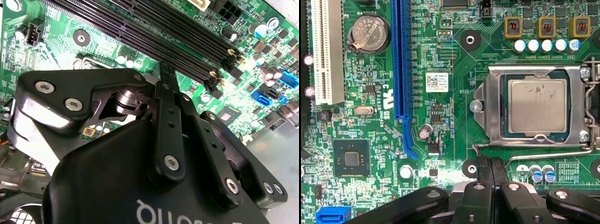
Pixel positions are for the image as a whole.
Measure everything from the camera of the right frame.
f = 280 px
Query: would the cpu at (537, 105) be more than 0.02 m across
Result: Yep
